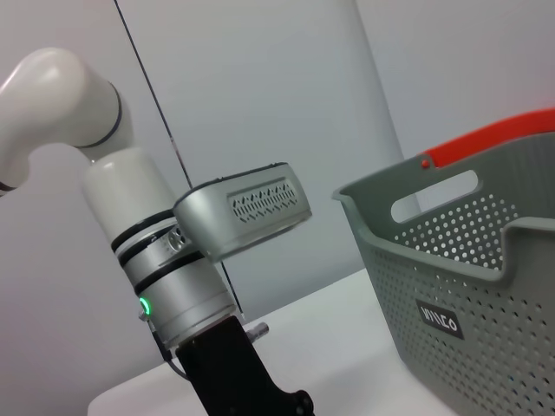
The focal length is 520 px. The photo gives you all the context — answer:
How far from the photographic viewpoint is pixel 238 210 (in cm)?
36.4

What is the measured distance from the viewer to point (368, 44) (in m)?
0.841

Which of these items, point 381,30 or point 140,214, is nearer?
point 140,214

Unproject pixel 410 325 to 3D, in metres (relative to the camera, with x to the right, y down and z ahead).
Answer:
(0.110, 0.099, 0.454)

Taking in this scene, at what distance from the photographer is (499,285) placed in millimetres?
301

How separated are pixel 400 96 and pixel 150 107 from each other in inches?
15.06

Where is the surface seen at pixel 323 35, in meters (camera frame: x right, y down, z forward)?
(0.065, -0.276, 0.832)

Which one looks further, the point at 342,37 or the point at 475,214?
the point at 342,37

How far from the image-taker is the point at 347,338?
64.3 centimetres

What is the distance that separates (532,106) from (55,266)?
65.3 centimetres

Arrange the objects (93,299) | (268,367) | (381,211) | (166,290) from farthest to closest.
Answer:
(93,299) > (268,367) > (381,211) > (166,290)

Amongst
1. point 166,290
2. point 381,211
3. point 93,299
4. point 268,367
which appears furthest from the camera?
point 93,299

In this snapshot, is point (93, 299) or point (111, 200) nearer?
point (111, 200)

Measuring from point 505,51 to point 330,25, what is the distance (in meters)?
0.306

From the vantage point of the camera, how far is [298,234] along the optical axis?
0.869 metres

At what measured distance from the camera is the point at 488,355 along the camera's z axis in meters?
0.348

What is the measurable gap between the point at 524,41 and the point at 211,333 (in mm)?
460

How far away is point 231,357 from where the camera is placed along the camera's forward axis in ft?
1.297

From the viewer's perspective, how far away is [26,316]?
2.456 feet

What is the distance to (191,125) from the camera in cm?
81.6

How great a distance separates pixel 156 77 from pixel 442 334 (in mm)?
586

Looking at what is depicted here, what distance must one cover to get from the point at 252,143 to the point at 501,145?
1.268 feet

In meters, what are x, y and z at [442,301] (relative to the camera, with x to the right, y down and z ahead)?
(0.113, 0.064, 0.373)
